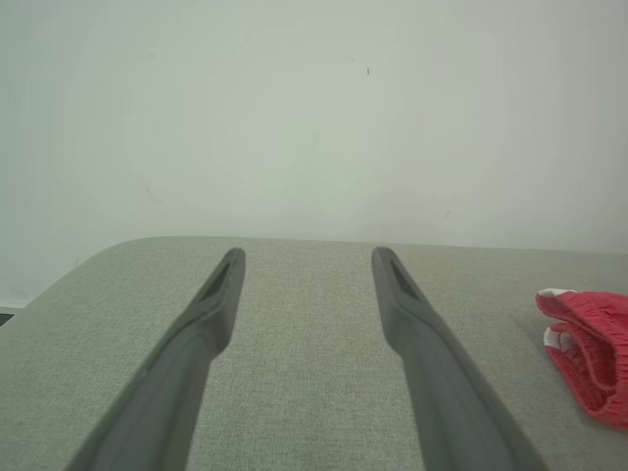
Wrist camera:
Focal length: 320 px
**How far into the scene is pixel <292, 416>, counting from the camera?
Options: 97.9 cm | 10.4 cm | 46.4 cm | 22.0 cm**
22.0 cm

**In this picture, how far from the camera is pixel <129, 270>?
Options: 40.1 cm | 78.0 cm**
40.1 cm

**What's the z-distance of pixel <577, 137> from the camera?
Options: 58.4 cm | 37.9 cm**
58.4 cm

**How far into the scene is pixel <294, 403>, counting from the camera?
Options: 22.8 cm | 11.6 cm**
22.8 cm

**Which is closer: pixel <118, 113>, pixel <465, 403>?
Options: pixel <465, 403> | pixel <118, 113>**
pixel <465, 403>

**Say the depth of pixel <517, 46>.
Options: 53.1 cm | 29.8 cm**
53.1 cm

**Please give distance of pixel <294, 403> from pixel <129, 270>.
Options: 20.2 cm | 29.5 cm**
29.5 cm

